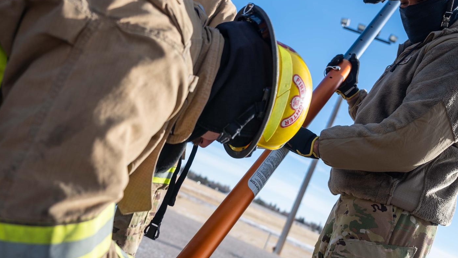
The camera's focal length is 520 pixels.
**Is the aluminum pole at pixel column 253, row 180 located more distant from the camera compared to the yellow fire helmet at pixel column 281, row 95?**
yes

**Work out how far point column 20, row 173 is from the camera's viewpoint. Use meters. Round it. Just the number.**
0.63

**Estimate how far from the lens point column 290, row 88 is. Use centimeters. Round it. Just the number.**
94

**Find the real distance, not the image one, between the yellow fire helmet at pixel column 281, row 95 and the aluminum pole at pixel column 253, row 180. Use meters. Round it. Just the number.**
0.41

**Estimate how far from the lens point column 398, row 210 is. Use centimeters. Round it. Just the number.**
119

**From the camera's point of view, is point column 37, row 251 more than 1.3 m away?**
no

